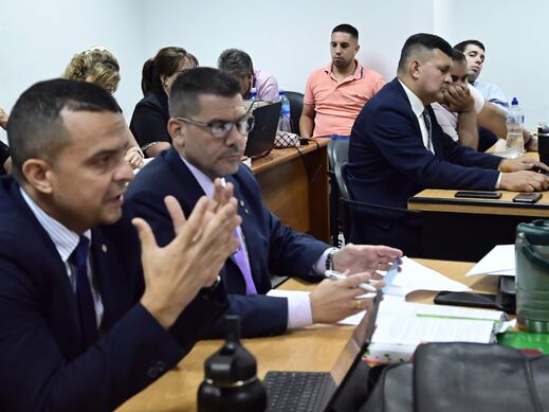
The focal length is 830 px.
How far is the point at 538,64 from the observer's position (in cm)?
669

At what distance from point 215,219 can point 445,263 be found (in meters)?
1.16

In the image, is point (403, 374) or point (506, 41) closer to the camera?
point (403, 374)

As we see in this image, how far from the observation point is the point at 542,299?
1.74 meters

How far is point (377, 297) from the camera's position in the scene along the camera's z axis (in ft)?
4.44

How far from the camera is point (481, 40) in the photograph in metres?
6.82

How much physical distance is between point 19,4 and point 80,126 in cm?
425

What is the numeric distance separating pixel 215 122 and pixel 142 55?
5056 mm

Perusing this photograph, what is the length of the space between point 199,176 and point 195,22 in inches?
200

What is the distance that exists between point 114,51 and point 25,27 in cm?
120

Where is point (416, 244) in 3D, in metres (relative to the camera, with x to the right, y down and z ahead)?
(0.62, 0.17, 3.65)

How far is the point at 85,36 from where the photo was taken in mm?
6059

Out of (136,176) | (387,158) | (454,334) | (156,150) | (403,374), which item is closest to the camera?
(403,374)

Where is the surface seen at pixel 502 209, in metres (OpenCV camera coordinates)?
(0.84, 0.01, 3.07)

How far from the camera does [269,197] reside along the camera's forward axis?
485 centimetres

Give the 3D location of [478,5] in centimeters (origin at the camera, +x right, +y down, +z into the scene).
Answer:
(165, -162, 678)

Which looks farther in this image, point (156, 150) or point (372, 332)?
point (156, 150)

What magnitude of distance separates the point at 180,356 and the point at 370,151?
2.48 m

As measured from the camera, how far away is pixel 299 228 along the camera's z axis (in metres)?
5.45

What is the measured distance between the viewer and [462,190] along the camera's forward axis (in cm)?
336

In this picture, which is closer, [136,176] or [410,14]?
[136,176]

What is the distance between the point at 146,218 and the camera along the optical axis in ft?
6.43

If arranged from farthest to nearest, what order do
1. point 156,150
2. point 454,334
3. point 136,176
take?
1. point 156,150
2. point 136,176
3. point 454,334
